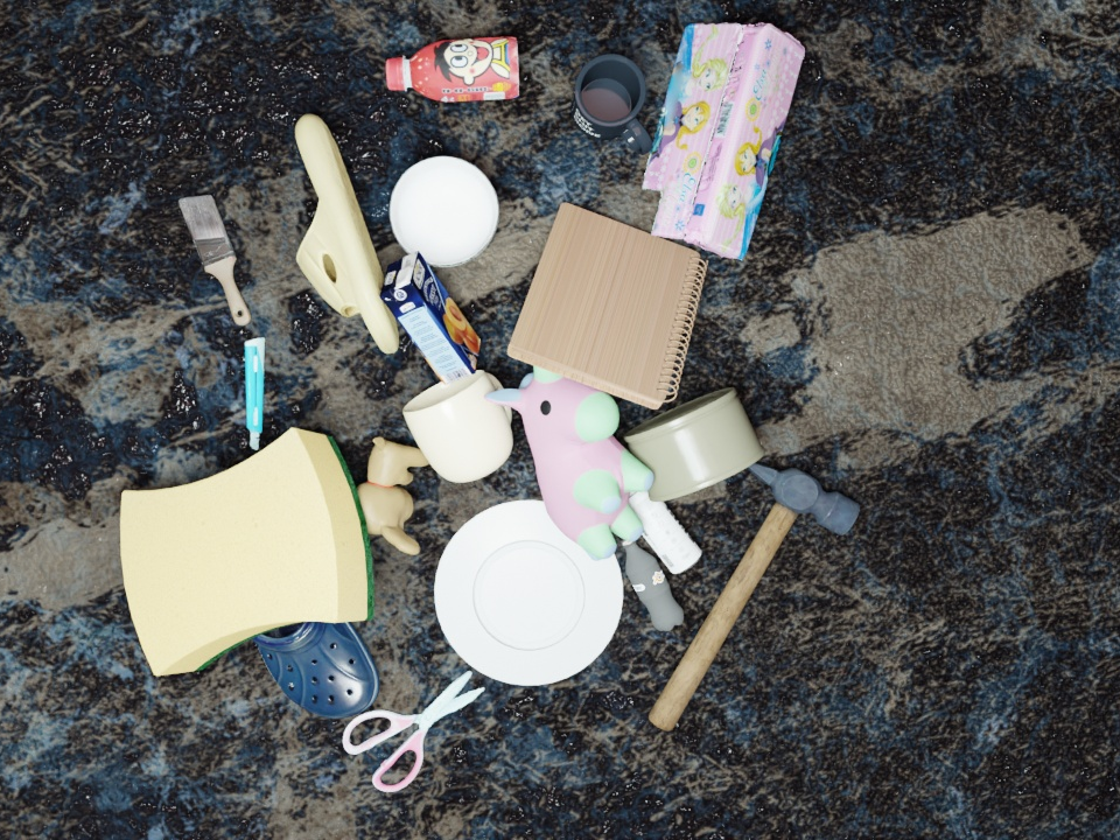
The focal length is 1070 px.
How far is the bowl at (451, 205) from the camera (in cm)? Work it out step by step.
Opposite edges: (444, 155), (444, 267)
Real size across the view ≈ 11.7 cm
Size in pixels = 267 - 155 = 112 px
Distance = focal length · real size / size in pixels = 1070 · 11.7 / 112 = 111.8 cm
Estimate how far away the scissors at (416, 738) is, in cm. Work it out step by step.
Opposite edges: (372, 779), (483, 687)
Real size across the view ≈ 16.2 cm
Size in pixels = √((483 - 372)² + (779 - 687)²) = 144 px
Distance = focal length · real size / size in pixels = 1070 · 16.2 / 144 = 120.4 cm
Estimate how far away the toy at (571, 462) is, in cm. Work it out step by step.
Opposite edges: (534, 368), (627, 543)
Real size across the view ≈ 20.5 cm
Size in pixels = √((627 - 534)² + (543 - 368)²) = 198 px
Distance = focal length · real size / size in pixels = 1070 · 20.5 / 198 = 110.8 cm
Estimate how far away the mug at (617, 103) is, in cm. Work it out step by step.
Opposite edges: (611, 54), (611, 139)
Real size across the view ≈ 8.8 cm
Size in pixels = 139 - 54 = 85 px
Distance = focal length · real size / size in pixels = 1070 · 8.8 / 85 = 110.8 cm
